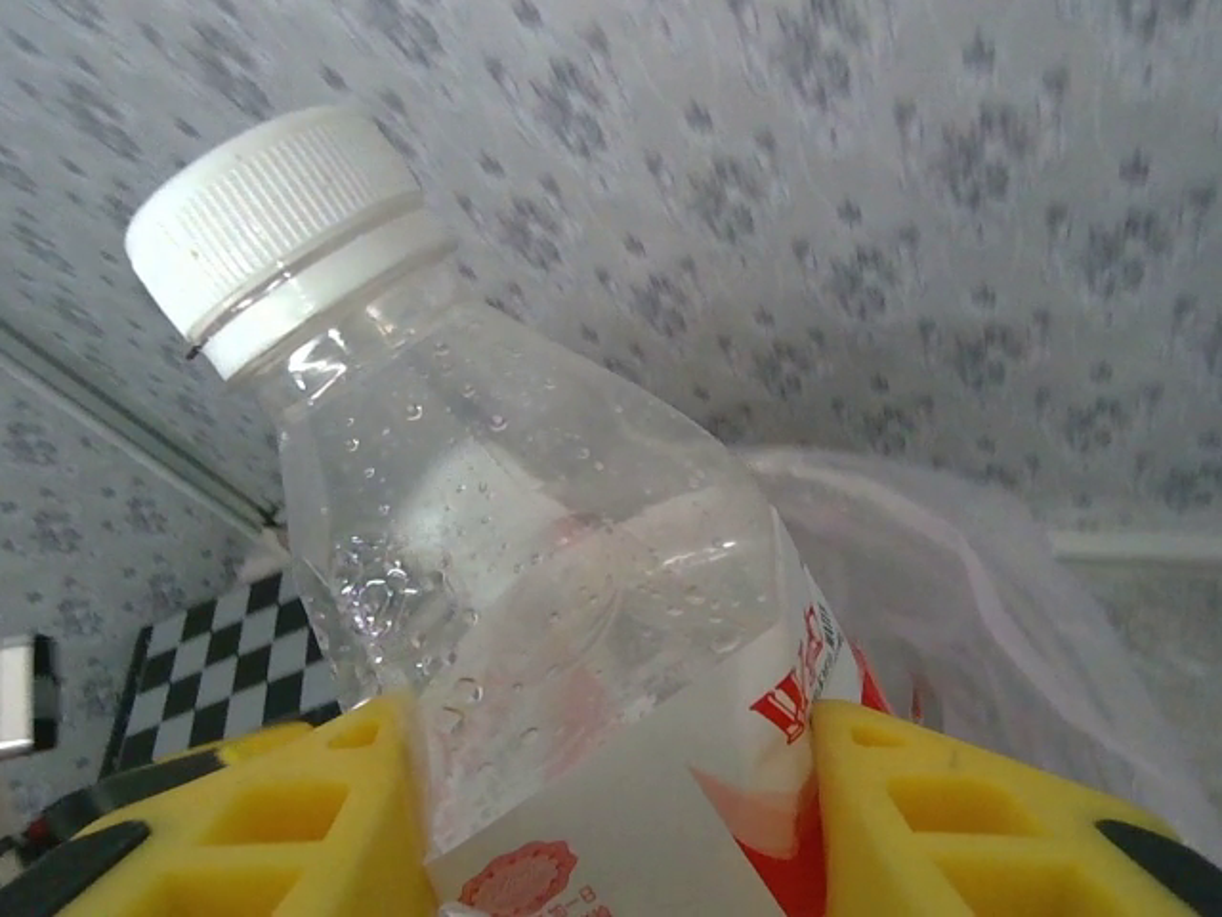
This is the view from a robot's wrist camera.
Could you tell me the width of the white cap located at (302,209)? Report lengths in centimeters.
2
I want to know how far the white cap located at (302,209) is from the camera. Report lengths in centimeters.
8
